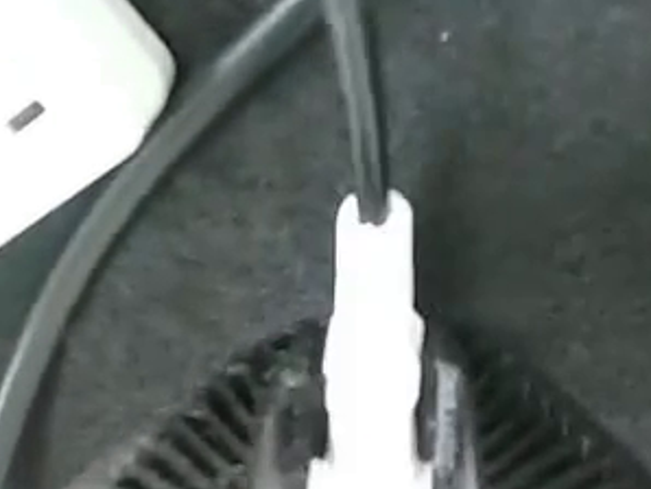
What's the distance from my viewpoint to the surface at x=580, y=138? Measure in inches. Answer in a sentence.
The surface at x=580, y=138 lies at roughly 4.4 inches from the camera.
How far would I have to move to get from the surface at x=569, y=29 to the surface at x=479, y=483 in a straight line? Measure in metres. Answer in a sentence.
The estimated distance from the surface at x=479, y=483 to the surface at x=569, y=29 is 0.049 metres.
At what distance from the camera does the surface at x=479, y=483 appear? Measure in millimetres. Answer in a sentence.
Relative to the camera, the surface at x=479, y=483 sits at a depth of 99 millimetres.
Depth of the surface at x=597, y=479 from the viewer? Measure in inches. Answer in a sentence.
The surface at x=597, y=479 is at a depth of 3.8 inches.
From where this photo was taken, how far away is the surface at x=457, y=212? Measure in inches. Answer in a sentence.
The surface at x=457, y=212 is at a depth of 4.6 inches.
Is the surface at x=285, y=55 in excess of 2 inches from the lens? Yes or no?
yes
